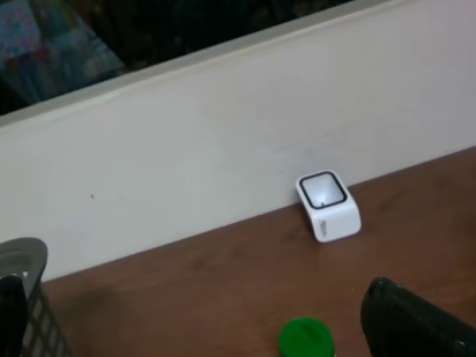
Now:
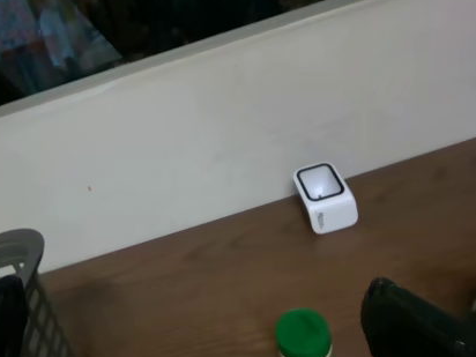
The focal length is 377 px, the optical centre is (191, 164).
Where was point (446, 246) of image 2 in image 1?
[450, 255]
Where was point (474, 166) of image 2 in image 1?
out of view
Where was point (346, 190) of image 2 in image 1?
[348, 197]
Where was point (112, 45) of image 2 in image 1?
[115, 54]
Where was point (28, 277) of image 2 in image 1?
[31, 287]
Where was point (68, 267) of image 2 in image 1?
[71, 275]
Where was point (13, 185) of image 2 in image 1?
[16, 193]
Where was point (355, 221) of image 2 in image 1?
[358, 229]
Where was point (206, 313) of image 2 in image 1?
[209, 322]
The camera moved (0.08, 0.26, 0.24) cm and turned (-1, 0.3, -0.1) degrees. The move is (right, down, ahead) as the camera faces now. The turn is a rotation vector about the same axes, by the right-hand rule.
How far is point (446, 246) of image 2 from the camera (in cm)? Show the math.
Match in image 1: (450, 255)
Lens distortion: small
Corrected for the turn = (450, 255) rotated by (1, -0.3, 0.1) degrees = (446, 248)
Disparity in y = 248 - 246 = 2 px, too small to triangulate
Depth by eye: about 60.2 cm
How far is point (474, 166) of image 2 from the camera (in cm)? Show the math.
Match in image 1: out of view, so can't triangulate
Depth by eye: about 74.8 cm
